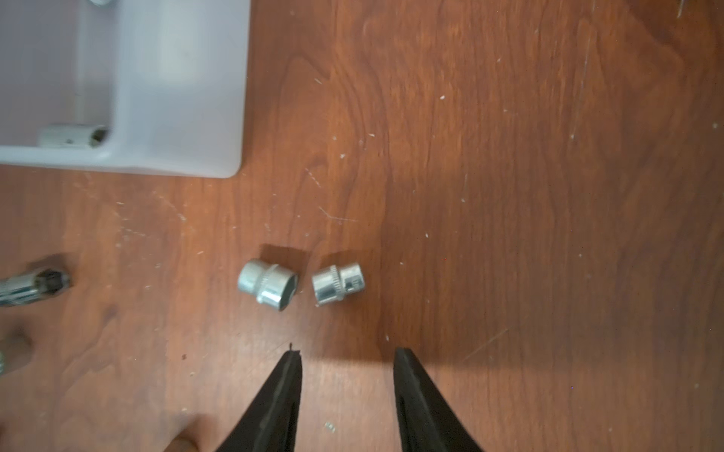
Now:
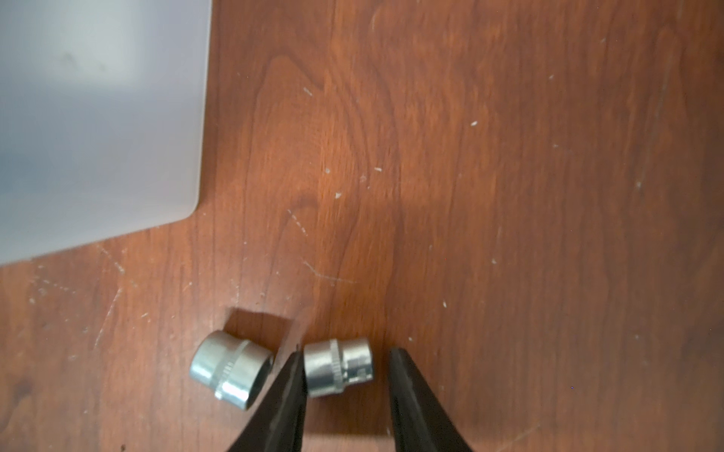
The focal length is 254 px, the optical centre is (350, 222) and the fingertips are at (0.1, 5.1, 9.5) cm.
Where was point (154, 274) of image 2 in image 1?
[208, 221]
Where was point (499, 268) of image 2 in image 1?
[467, 205]
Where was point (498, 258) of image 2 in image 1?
[466, 198]
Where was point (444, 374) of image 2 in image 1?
[429, 290]
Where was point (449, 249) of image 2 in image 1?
[428, 192]
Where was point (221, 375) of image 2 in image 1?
[260, 286]
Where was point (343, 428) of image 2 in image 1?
[352, 339]
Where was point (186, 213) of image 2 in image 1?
[231, 173]
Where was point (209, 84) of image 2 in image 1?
[247, 80]
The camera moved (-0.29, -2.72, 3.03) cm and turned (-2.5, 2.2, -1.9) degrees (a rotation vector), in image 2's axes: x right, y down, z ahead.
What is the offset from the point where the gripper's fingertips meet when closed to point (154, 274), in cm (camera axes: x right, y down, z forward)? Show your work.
Same point in image 1: (208, 221)
Lens distortion: small
Corrected for the turn = (208, 221) rotated by (2.5, -2.2, 1.9) degrees = (195, 205)
Shift in y = 205 − 274 = -69 px
Pixels from centre = 205 − 222 = -17 px
Depth = (focal length × move down − pixels from centre × move ahead) ÷ shift = (254 × (-2.72) − (-17) × 3.03) ÷ (-69) = (-690.88 − (-51.51)) ÷ (-69) = -639.37 ÷ (-69) = 9.3 cm
Right of the camera = (x − centre x) × depth ÷ focal length = (154 − 350) × 9.3 ÷ 254 = -7.2 cm
Down from the camera = (y − centre y) × depth ÷ focal length = (274 − 222) × 9.3 ÷ 254 = 1.9 cm
Offset = (right, down, depth) − fingertips = (-7.2, 1.9, 9.3) − (0.1, 5.1, 9.5) = (-7.3, -3.2, -0.2) cm
Between the fingers? no
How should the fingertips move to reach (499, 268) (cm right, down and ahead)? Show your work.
Same point in image 1: (467, 205)
Lens distortion: small
Corrected for the turn = (467, 205) rotated by (2.5, -2.2, 1.9) degrees = (456, 198)
Shift in y = 198 − 268 = -70 px
Pixels from centre = 198 − 222 = -24 px
Depth = (focal length × move down − pixels from centre × move ahead) ÷ shift = (254 × (-2.72) − (-24) × 3.03) ÷ (-70) = (-690.88 − (-72.72)) ÷ (-70) = -618.16 ÷ (-70) = 8.8 cm
Right of the camera = (x − centre x) × depth ÷ focal length = (499 − 350) × 8.8 ÷ 254 = 5.2 cm
Down from the camera = (y − centre y) × depth ÷ focal length = (268 − 222) × 8.8 ÷ 254 = 1.6 cm
Offset = (right, down, depth) − fingertips = (5.2, 1.6, 8.8) − (0.1, 5.1, 9.5) = (5.1, -3.5, -0.7) cm
Between the fingers? no
